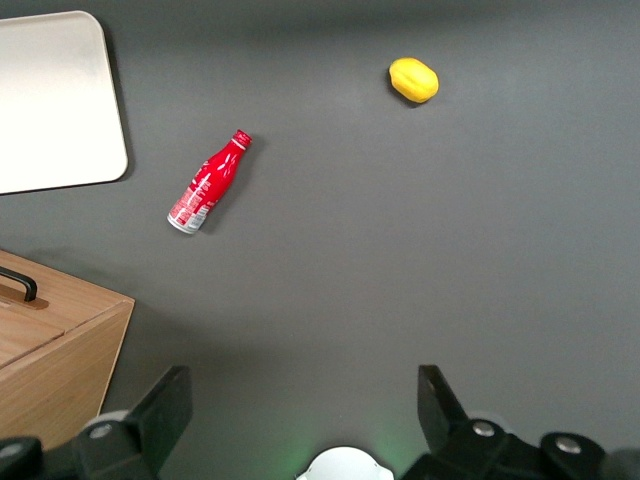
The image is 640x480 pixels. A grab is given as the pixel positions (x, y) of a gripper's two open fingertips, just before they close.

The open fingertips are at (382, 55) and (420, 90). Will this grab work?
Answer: No

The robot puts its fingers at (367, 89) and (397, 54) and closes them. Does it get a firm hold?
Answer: No

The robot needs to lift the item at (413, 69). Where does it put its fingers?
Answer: [[398, 100], [425, 62]]

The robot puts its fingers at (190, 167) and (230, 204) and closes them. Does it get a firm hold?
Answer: Yes

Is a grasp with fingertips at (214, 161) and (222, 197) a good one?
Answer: No

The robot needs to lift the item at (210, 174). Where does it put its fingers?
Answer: [[196, 168], [231, 195]]

